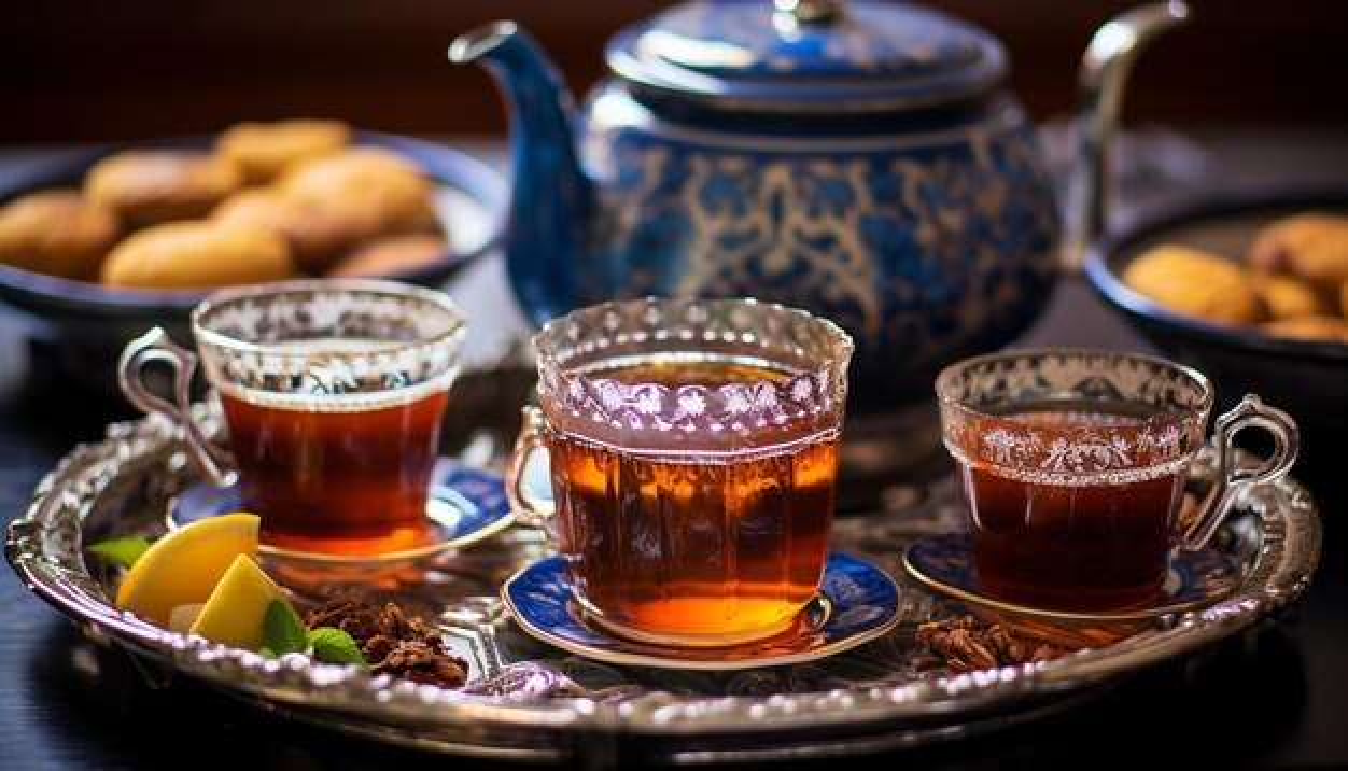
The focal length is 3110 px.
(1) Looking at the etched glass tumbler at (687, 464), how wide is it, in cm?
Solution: 9.1 cm.
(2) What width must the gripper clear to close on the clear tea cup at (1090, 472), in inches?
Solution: 2.9 in.
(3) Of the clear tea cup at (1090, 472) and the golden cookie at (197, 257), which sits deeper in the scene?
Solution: The golden cookie.
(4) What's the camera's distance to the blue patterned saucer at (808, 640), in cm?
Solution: 87.6 cm.
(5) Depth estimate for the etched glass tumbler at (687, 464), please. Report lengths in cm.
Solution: 86.5 cm.
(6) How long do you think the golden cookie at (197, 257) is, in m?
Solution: 0.069 m.
